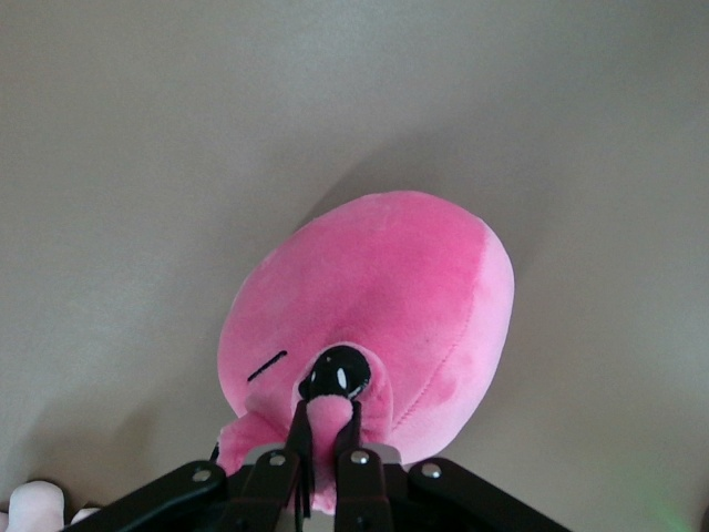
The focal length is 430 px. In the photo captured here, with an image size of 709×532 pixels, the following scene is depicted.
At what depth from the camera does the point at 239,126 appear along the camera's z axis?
0.961ft

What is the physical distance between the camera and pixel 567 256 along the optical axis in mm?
336

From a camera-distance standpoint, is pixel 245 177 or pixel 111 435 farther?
pixel 111 435

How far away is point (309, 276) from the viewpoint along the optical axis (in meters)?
0.195

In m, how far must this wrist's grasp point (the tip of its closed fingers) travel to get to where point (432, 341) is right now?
0.052

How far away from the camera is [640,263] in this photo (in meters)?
0.341

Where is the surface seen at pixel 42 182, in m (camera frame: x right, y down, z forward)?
(-0.222, -0.060, 0.299)

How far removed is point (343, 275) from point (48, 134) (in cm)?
24.7

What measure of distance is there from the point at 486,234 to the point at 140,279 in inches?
10.23

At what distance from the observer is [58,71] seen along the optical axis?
27.6 centimetres

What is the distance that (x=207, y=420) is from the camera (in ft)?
1.223

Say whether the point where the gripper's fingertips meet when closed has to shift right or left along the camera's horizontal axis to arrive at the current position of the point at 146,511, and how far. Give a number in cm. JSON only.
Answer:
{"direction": "left", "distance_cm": 3.7}

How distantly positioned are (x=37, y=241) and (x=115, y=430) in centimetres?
17.4

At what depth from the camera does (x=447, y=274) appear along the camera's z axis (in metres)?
0.189

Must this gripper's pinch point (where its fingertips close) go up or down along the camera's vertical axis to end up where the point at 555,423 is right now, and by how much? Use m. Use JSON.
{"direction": "down", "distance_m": 0.084}

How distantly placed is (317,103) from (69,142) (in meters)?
0.172

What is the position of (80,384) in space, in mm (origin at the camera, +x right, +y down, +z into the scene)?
(-231, 97, 355)

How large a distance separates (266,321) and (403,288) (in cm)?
6.4

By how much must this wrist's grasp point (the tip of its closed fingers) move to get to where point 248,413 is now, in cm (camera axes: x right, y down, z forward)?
(-3.3, -0.1, 0.7)

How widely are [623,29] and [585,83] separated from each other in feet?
0.126

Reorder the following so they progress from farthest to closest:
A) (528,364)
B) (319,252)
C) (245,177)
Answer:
(528,364), (245,177), (319,252)

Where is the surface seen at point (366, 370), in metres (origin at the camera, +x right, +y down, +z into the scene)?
(0.003, 0.036, 0.152)

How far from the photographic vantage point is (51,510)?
36.8cm

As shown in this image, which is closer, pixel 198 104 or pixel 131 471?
pixel 198 104

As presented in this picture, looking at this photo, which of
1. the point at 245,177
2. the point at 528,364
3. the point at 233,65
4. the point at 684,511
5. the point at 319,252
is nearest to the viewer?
the point at 319,252

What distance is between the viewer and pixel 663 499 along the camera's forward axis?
430 mm

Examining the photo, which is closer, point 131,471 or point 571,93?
point 571,93
